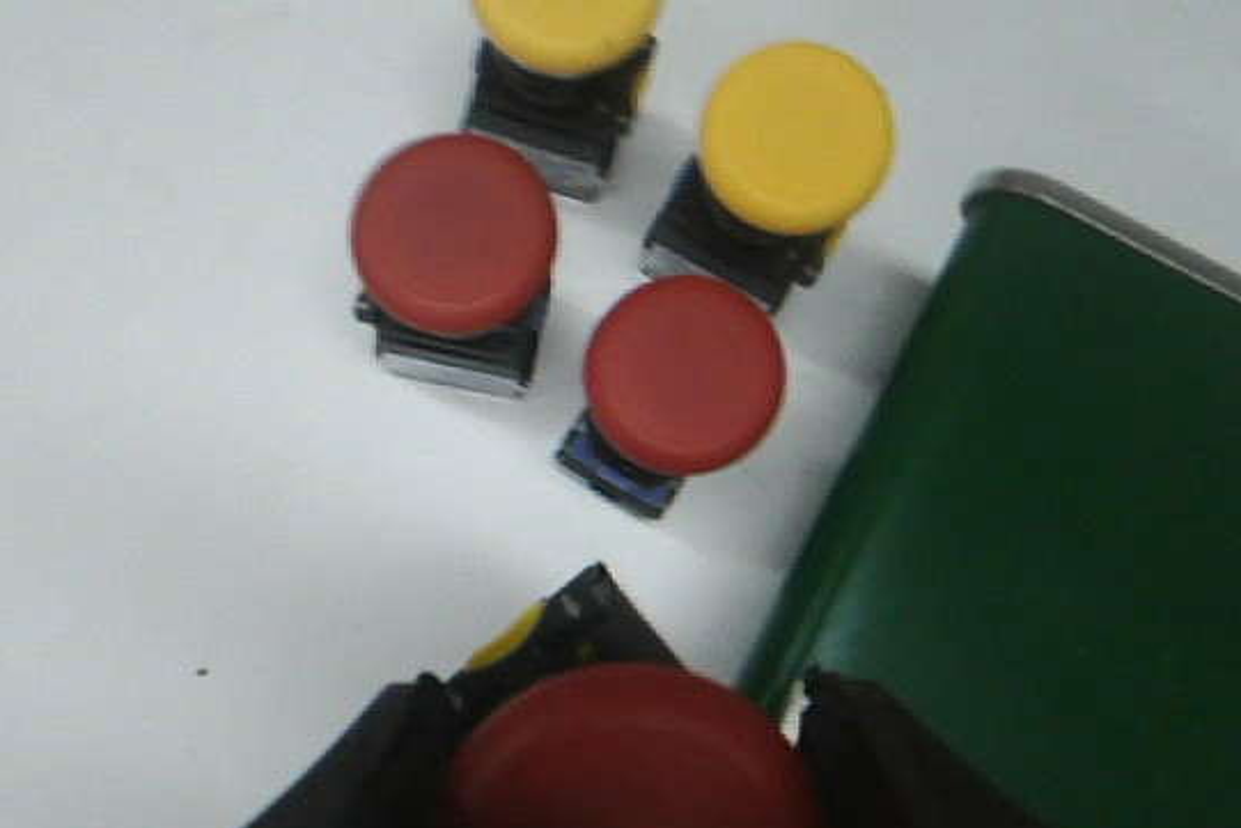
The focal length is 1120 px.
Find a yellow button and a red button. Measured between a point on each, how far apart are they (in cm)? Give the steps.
Yellow button: pixel (799, 120), depth ≈ 21.7 cm
Red button: pixel (453, 235), depth ≈ 20.8 cm
Gap in the image plane ≈ 7.0 cm
Depth gap = 21.7 − 20.8 = 0.9 cm
Straight-line distance = √(gap in the image plane² + depth gap²) = √(7.0² + 0.9²) = 7.1 cm
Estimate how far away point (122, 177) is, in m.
0.28
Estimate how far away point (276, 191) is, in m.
0.28
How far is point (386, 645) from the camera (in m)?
0.27
